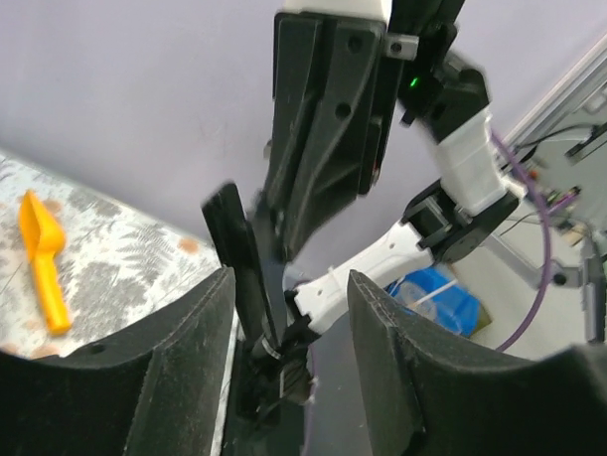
Find the distance between the spot at pixel (380,261) and the camera. Reply in plain English. 0.521 meters or so.
How far apart are the spot at pixel (286,418) and the spot at pixel (202,34) in real space, point to point? Reply in plain English. Just about 0.609 meters.
From the camera, how far is the spot at pixel (286,418)? Reply in plain English. Roughly 0.590 meters from the viewpoint.
